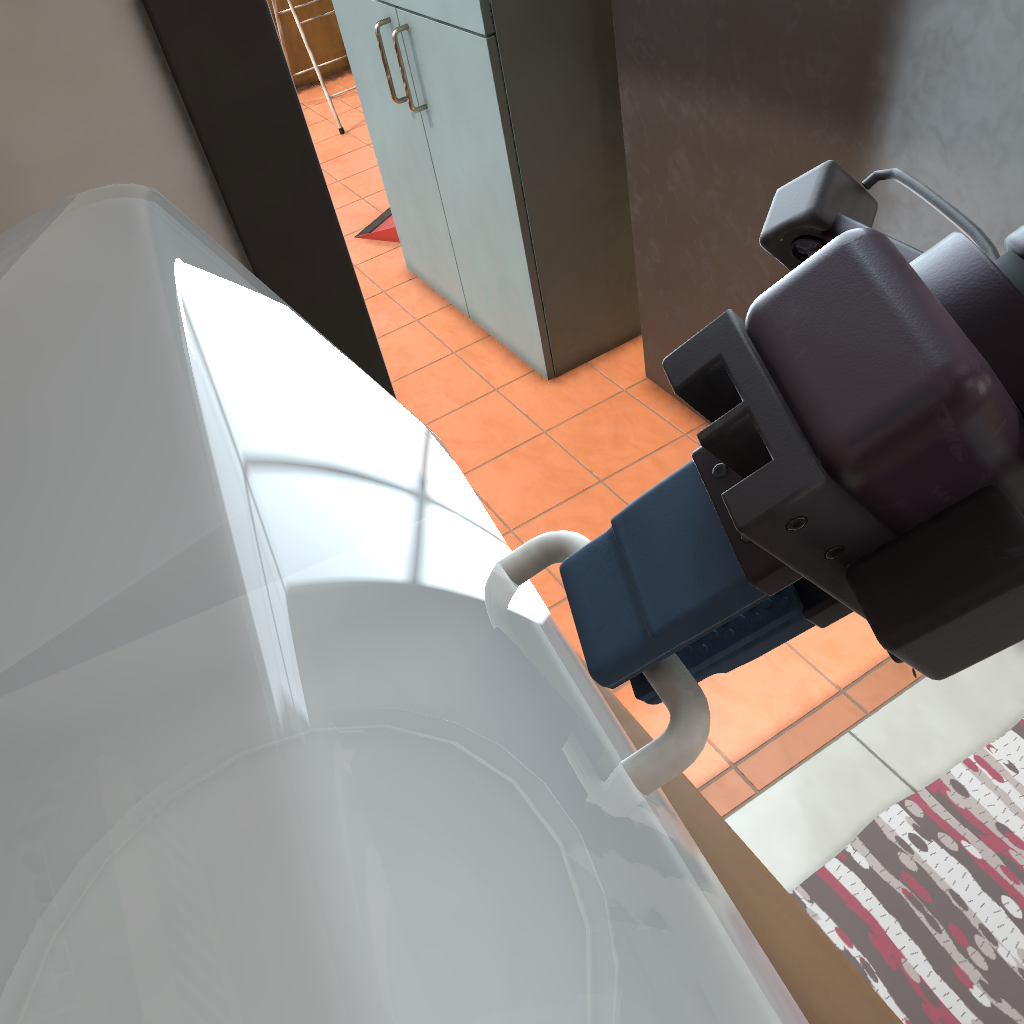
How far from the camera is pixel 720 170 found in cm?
136.4

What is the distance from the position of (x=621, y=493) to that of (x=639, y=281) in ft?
1.360

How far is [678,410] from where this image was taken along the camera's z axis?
1.818m

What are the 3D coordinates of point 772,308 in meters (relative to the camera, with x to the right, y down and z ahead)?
(0.056, -0.044, 0.194)

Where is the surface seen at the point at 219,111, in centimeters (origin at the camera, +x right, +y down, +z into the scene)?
(-11.7, -16.0, 36.2)

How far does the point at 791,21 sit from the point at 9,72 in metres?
1.041

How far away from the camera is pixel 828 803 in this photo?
3.872 feet

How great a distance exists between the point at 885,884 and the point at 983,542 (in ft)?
3.521

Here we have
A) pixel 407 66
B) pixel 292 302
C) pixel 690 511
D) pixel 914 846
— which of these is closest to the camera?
pixel 690 511

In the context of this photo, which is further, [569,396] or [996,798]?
[569,396]

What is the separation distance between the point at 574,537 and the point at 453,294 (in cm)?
203.9

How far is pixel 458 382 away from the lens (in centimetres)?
202.6

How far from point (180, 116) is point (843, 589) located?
313 mm

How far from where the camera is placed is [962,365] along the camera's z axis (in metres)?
0.162

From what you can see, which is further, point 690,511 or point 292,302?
point 292,302

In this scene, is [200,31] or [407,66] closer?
[200,31]

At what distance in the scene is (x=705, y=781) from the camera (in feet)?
4.044

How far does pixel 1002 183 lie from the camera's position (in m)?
0.955

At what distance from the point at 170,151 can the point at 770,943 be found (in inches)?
14.91

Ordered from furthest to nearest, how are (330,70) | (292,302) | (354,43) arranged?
(330,70), (354,43), (292,302)

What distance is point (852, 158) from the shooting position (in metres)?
1.123

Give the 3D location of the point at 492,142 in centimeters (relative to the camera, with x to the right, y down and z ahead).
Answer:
(-3.6, -67.5, 165.5)

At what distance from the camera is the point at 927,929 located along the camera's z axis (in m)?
1.047
